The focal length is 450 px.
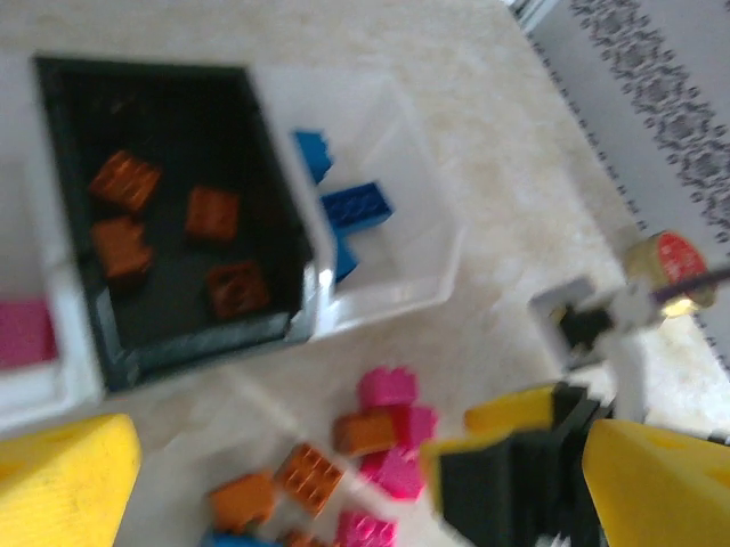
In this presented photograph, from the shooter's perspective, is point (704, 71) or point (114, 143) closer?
point (114, 143)

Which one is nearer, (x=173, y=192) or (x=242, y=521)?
(x=242, y=521)

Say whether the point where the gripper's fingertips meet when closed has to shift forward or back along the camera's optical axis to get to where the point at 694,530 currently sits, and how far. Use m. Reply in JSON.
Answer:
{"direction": "back", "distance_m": 0.028}

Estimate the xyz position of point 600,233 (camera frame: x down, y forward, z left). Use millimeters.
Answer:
(-53, 530, -289)

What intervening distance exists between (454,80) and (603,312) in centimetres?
41.5

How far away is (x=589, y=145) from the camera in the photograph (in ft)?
1.968

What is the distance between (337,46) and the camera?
0.463 m

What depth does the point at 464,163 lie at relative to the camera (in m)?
0.473

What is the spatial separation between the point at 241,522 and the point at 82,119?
0.826 feet

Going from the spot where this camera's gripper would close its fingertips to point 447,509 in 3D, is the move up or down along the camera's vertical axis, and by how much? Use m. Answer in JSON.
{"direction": "down", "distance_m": 0.078}

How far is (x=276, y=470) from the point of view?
0.279 meters

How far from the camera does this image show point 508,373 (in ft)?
1.269

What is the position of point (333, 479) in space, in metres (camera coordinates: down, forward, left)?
(0.122, 0.271, 0.014)

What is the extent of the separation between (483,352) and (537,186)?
0.234 m

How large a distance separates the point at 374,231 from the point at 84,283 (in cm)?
23.2

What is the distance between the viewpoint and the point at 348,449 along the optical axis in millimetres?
277

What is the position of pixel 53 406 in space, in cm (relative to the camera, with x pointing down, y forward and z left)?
(6.3, 21.7, 14.9)

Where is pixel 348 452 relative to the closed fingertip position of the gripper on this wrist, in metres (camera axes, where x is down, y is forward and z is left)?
(0.075, 0.183, 0.006)

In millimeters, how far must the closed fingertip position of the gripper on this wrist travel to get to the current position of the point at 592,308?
147

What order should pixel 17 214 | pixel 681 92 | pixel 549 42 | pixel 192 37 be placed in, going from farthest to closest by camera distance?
pixel 549 42 → pixel 681 92 → pixel 192 37 → pixel 17 214

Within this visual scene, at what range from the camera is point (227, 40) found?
0.402 m

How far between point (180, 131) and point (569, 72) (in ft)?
2.046

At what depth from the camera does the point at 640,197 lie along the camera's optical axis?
25.02 inches

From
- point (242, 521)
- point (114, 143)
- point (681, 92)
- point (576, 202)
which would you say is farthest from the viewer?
point (681, 92)

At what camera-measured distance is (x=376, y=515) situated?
29.3cm

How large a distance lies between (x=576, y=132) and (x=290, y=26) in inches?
15.66

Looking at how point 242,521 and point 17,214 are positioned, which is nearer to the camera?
point 242,521
